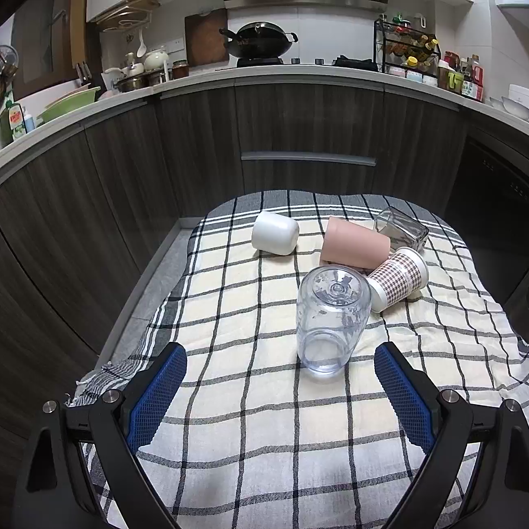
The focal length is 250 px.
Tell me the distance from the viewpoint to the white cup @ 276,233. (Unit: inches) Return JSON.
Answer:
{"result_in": 15.5}
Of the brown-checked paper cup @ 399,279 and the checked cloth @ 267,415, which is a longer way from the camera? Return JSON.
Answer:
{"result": "brown-checked paper cup"}
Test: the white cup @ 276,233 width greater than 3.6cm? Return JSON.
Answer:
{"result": true}
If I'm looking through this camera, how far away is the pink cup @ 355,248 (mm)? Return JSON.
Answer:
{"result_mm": 368}
